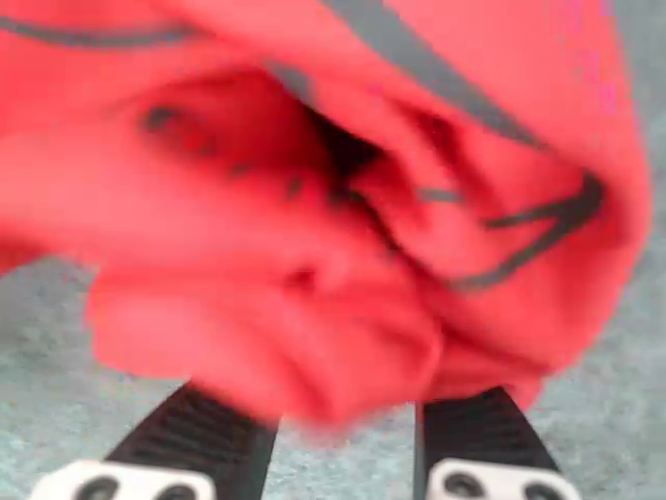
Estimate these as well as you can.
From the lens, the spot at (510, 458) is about 3.2 inches away.
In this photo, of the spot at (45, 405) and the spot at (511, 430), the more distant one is the spot at (45, 405).
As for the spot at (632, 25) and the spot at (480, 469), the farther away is the spot at (632, 25).
